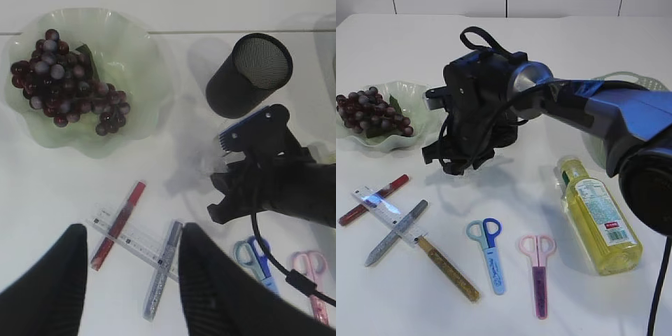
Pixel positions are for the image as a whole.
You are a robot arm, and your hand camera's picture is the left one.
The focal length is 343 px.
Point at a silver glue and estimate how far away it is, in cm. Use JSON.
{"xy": [160, 276], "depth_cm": 45.7}
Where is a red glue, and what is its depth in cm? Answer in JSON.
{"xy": [120, 223], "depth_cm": 46.6}
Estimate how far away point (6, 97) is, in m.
0.444
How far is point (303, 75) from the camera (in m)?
0.575
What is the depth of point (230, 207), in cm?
37.4
